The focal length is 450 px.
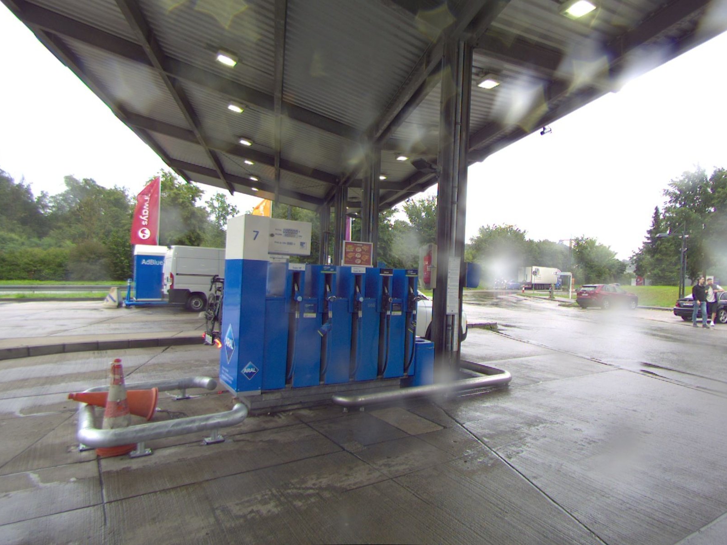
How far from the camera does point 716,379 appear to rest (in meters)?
6.72

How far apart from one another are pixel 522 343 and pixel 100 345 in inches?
334

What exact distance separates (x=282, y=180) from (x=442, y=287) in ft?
51.6

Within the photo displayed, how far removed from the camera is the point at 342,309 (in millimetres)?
5245

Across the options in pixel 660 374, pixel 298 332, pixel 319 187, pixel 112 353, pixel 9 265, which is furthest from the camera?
pixel 9 265

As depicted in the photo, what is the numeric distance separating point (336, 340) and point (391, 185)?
14.9m

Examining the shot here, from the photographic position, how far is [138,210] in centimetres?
2566

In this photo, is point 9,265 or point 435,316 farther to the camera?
point 9,265

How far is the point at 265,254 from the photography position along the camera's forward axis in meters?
4.70

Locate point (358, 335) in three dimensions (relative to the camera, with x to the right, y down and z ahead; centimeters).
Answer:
(-6, 72, 532)

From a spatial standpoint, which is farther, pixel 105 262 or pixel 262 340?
pixel 105 262

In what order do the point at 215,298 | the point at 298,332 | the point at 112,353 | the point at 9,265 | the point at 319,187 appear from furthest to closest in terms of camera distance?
1. the point at 9,265
2. the point at 319,187
3. the point at 112,353
4. the point at 298,332
5. the point at 215,298

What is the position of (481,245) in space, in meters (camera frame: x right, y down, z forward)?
(20.18, -4.52, 76.27)

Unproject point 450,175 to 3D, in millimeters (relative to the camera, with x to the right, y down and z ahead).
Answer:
(1258, -1341, 6420)

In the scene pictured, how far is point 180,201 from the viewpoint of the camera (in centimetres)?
4078

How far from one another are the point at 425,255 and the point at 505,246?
2853 inches

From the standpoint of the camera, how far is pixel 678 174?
51.7 metres

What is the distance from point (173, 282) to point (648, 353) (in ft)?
49.8

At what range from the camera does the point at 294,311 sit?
4909 mm

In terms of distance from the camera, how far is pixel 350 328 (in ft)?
17.6

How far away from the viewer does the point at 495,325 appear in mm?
13312

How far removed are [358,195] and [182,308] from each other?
9536 millimetres

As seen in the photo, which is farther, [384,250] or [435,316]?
[384,250]
